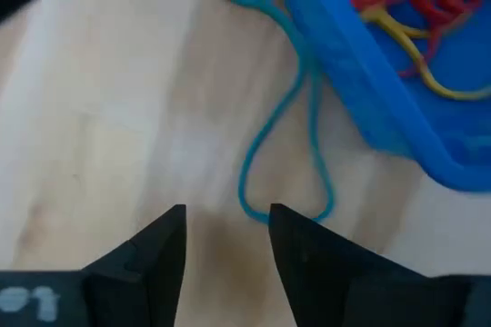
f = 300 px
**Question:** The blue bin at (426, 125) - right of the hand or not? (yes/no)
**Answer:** Yes

